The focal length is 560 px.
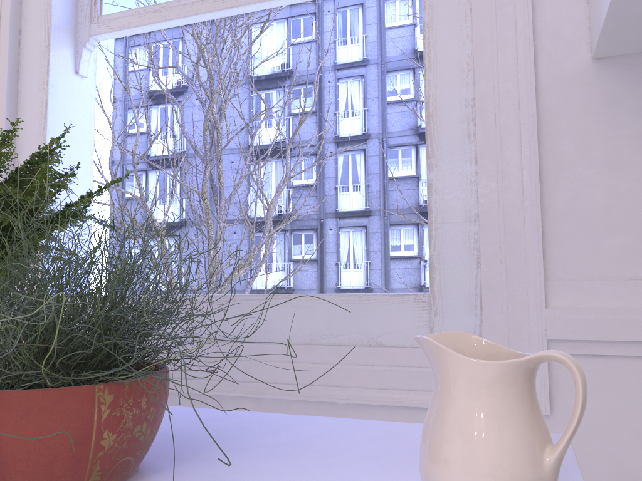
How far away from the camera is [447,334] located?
540 mm

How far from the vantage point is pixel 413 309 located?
3.73ft

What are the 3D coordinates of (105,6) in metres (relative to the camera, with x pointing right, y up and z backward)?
(-0.63, 0.68, -1.62)

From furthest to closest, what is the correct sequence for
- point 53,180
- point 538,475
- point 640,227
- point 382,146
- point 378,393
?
point 382,146, point 378,393, point 640,227, point 53,180, point 538,475

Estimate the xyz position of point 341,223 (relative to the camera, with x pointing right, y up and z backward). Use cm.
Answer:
(17, 15, -469)

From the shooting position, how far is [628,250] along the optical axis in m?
0.98

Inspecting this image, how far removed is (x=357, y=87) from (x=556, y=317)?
4.02 metres

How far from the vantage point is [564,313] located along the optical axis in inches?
39.0

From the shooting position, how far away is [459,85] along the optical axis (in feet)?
3.75

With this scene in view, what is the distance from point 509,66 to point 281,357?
0.75 m

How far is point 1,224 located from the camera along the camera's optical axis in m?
0.83

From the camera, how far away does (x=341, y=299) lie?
1190mm

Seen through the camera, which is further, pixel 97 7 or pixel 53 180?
pixel 97 7

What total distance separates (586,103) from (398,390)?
65 centimetres

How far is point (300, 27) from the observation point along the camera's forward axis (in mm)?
4975

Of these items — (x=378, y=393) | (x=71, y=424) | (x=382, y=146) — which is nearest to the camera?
(x=71, y=424)

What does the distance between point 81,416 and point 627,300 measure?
886mm

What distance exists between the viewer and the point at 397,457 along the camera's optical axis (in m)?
0.64

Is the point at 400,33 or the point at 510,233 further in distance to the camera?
the point at 400,33

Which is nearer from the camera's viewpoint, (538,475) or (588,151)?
(538,475)

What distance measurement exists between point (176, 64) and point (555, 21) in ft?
8.98

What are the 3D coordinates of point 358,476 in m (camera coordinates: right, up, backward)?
(0.04, -0.24, -0.57)

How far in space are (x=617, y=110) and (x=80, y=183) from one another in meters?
1.38
